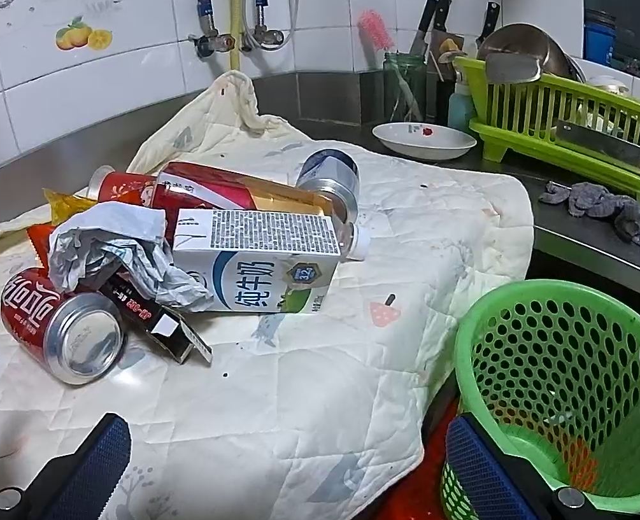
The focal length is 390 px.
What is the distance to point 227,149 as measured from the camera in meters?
0.673

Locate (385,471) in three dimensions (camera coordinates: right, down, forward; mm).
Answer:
(53, 159, 266)

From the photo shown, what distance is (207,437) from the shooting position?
0.659 ft

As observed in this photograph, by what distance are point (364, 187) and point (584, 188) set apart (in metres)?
0.329

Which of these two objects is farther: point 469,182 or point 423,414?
point 469,182

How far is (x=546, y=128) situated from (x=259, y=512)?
65.8 centimetres

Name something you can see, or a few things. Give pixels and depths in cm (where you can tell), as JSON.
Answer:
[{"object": "quilted cream cloth", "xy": [286, 396], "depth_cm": 23.0}, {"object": "black box", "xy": [159, 323], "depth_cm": 22.2}, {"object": "grey rag", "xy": [611, 209], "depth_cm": 43.2}, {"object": "white dish", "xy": [423, 142]}, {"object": "green mesh basket", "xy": [579, 384]}, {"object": "red cola can", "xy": [60, 330], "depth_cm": 19.9}]

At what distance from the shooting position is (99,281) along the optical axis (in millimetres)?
223

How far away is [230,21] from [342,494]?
2.614ft

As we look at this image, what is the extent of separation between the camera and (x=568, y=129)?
505 mm

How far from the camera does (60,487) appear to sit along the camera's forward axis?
6.1 cm

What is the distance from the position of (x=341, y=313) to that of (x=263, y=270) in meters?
0.073

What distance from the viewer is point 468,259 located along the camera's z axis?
40.2cm

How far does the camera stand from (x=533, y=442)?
453mm

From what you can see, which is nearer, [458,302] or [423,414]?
[423,414]

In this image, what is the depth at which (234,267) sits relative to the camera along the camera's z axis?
0.247 m

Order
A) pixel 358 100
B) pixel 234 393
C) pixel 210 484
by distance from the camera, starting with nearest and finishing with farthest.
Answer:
1. pixel 210 484
2. pixel 234 393
3. pixel 358 100

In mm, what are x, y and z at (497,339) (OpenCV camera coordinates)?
(194, 81, 389)
